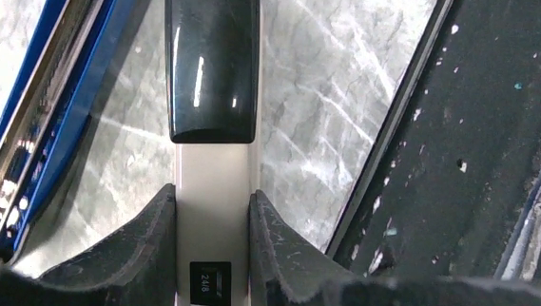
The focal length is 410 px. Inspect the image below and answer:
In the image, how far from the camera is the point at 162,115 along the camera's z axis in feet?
0.552

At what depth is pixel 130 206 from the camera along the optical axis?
0.166 meters

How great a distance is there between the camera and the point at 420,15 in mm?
183

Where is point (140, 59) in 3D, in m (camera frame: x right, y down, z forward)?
(-0.055, -0.039, 0.167)

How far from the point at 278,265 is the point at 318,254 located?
12 millimetres

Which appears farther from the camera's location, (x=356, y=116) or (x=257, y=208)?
(x=356, y=116)

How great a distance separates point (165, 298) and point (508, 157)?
157 millimetres

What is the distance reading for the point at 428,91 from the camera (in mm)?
182

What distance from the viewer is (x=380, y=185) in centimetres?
17.9

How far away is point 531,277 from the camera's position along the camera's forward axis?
7.06 inches

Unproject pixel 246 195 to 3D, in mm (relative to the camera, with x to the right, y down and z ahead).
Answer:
(-8, 13, 126)

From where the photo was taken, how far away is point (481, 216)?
18.3cm

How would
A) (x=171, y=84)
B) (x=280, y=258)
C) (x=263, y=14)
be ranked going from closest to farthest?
(x=280, y=258), (x=171, y=84), (x=263, y=14)

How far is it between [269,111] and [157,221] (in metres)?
0.083

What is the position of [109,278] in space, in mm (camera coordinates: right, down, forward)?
(-28, 22, 69)

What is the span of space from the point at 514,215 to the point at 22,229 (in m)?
0.197

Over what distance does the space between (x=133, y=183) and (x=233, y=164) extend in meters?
0.063

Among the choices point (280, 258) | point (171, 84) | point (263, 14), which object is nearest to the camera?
point (280, 258)

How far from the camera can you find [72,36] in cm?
14.2

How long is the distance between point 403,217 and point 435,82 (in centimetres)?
6.0

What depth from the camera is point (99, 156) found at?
165mm

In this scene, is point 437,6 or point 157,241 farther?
point 437,6

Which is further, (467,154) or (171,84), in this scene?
(467,154)
